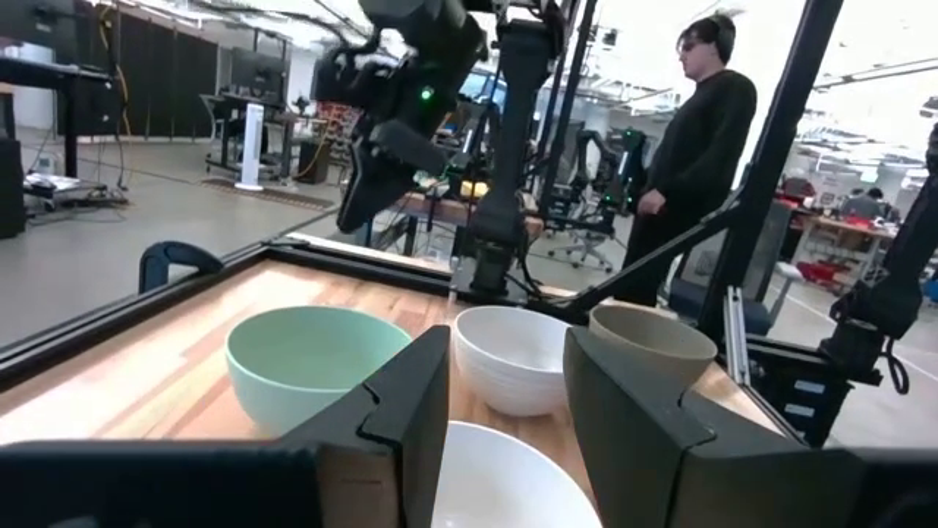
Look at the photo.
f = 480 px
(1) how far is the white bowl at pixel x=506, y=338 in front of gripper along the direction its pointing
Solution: About 0.384 m.
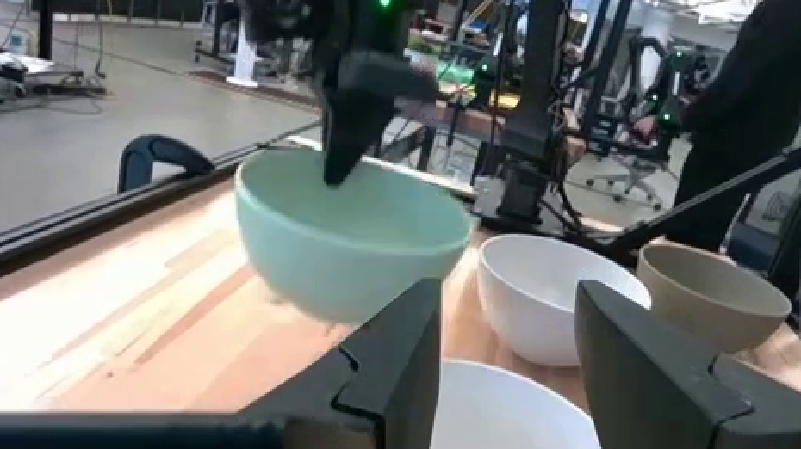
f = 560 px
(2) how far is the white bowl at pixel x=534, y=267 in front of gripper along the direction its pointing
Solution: About 0.389 m.
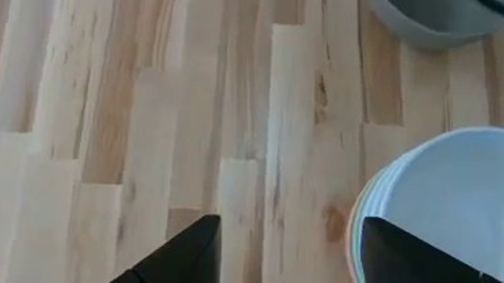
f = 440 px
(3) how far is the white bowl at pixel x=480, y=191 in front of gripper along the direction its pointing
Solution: About 0.212 m.
